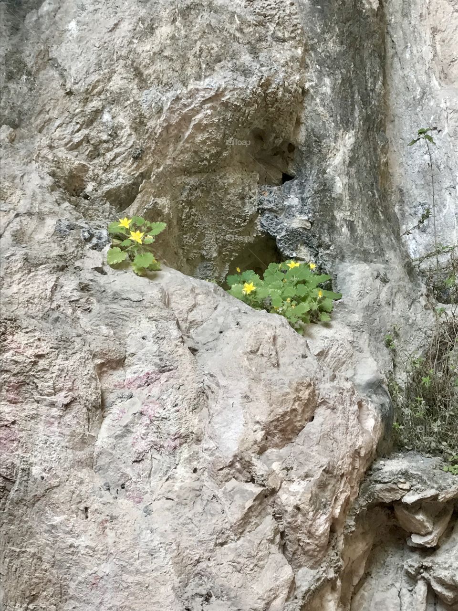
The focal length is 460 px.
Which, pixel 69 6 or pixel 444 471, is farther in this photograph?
pixel 69 6

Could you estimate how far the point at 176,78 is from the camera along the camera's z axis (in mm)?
3152

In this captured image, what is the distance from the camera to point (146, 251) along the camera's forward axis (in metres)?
3.00

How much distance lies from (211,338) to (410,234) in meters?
2.43

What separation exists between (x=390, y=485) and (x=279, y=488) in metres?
0.70

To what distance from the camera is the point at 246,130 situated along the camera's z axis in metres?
3.47

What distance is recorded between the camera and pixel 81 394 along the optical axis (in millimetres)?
2113

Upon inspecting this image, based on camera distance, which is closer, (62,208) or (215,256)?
(62,208)

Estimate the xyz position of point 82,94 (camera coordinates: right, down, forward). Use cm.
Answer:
(-94, -134, 296)

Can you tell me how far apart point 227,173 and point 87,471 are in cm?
237

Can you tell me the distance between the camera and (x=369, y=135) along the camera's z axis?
12.8 feet

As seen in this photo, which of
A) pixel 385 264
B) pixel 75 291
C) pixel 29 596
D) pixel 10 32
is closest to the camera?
pixel 29 596

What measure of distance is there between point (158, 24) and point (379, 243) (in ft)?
7.30

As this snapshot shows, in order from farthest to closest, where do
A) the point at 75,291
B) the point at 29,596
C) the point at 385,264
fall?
the point at 385,264
the point at 75,291
the point at 29,596

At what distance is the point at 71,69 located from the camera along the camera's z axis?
2.98m

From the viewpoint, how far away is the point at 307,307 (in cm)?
283

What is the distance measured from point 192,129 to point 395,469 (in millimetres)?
2506

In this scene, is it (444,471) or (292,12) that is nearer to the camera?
(444,471)

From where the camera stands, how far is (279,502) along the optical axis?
2.14m

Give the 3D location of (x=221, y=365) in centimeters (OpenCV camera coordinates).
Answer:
(-4, 30, 236)

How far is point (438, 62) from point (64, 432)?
184 inches

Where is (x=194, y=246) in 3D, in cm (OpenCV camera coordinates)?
(-27, -46, 362)

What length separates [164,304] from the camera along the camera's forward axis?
254 cm
